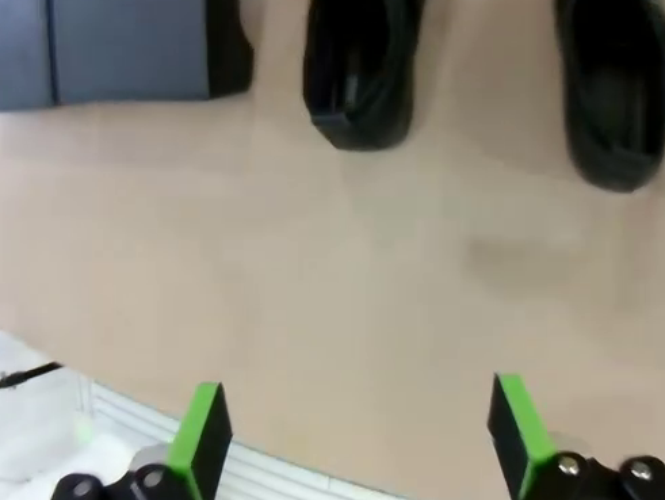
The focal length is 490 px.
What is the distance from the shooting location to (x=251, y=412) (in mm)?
483

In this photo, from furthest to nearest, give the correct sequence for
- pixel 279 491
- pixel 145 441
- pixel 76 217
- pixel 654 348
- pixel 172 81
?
pixel 145 441
pixel 279 491
pixel 76 217
pixel 172 81
pixel 654 348

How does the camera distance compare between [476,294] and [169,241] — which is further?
[169,241]

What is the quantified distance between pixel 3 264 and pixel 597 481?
798mm

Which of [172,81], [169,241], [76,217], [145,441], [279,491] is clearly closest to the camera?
[172,81]

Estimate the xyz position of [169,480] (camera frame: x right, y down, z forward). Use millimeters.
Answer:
(-38, 53, 101)

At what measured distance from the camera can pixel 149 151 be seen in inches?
19.30

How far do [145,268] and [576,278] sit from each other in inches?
16.73

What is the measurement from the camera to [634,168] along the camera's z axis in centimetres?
24.0

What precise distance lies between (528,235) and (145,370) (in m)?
0.44

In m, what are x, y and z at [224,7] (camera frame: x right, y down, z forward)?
(-0.092, -0.200, 0.370)

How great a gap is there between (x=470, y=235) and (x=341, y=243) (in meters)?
0.11

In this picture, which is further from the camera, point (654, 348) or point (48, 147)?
point (48, 147)

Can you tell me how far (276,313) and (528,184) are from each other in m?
0.25

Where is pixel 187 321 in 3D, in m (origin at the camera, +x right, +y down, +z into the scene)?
(-0.152, 0.075, 0.499)

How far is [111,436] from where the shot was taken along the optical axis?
0.78 meters

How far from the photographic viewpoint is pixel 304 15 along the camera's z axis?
1.314 ft

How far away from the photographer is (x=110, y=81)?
16.40 inches

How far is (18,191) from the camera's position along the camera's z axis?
608 millimetres

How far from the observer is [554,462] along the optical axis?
10.5cm

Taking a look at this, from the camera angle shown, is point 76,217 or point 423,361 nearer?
point 423,361

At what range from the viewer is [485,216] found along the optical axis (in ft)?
1.20

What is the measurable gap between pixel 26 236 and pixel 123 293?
22.0cm
